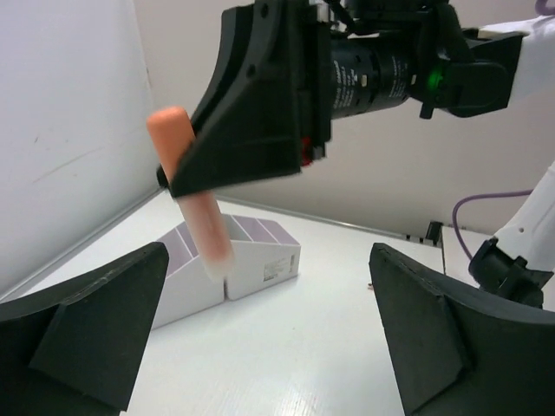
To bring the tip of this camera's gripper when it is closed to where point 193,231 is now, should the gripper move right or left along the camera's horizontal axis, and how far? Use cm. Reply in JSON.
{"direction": "left", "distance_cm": 4.7}

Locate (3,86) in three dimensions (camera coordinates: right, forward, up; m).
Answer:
(-0.455, 0.551, 0.207)

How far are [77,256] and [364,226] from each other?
620 mm

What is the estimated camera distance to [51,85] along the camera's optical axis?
62.5 centimetres

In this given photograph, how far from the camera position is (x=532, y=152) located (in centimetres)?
66.1

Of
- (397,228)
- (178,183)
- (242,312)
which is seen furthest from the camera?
(397,228)

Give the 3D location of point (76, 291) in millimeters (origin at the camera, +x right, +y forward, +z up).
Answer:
(-55, 91, -21)

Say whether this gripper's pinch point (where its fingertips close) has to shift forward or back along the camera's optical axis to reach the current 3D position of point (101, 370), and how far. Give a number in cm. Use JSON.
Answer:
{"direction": "back", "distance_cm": 5.3}

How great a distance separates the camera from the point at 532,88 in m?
0.275

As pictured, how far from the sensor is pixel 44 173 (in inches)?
25.31

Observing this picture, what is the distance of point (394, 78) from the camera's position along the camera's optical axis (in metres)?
0.240

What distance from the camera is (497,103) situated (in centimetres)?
26.2

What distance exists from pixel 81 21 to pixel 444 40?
0.700 meters

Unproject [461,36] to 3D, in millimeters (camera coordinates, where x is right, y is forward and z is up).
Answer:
(127, 234, 123)

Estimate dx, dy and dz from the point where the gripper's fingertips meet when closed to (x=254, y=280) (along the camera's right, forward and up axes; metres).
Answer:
(-0.038, 0.431, -0.100)

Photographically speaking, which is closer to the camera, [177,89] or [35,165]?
[35,165]

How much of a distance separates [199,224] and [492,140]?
26.98 inches

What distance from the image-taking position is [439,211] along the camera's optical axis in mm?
787

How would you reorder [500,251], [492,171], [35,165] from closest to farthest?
[500,251], [35,165], [492,171]

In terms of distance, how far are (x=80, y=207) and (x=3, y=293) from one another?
0.214 metres

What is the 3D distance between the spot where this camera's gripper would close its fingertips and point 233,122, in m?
0.078

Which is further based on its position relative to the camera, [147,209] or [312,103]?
[147,209]

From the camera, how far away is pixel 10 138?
576mm

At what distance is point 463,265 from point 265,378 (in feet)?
1.492

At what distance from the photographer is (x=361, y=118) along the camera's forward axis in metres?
0.736

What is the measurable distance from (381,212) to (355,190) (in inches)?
3.34

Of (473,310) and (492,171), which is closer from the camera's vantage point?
(473,310)
